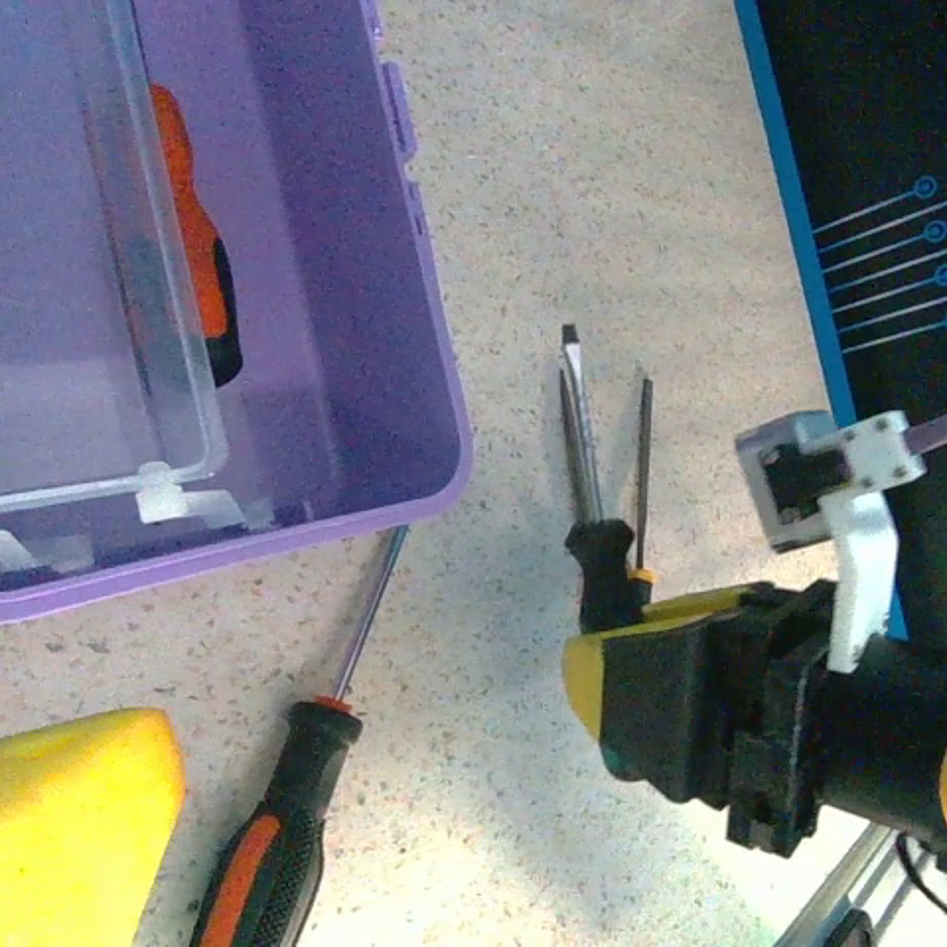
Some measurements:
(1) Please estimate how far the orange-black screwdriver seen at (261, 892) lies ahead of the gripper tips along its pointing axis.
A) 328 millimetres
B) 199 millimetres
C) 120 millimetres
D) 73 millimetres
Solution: D)
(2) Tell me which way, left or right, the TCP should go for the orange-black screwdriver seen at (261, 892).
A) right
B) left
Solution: B)
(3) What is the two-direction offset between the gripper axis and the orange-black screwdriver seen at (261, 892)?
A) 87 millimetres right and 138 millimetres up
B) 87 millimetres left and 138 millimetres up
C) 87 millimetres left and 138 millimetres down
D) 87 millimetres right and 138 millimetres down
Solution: C)
